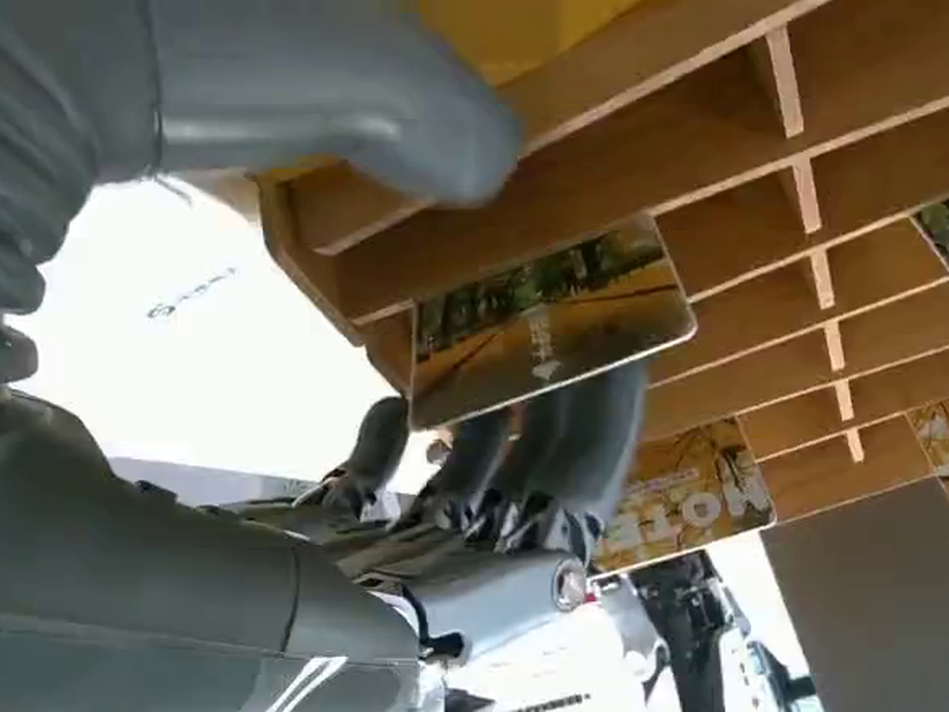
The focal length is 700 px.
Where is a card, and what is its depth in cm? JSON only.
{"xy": [562, 317], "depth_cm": 13.4}
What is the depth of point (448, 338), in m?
0.143
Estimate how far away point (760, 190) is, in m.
0.160
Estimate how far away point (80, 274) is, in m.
0.204
